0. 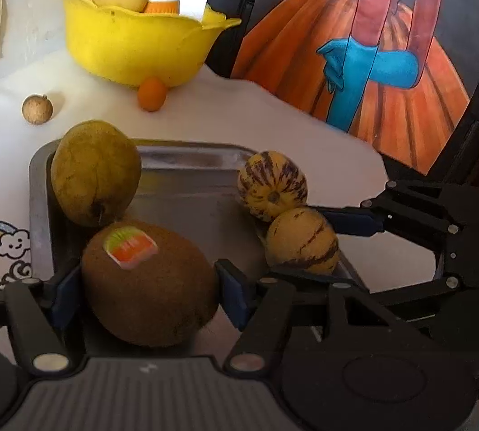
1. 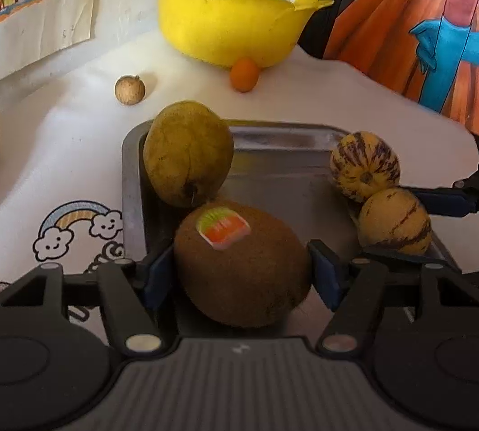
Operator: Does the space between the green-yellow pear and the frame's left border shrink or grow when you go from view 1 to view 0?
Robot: shrink
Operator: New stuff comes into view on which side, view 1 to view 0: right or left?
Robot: right
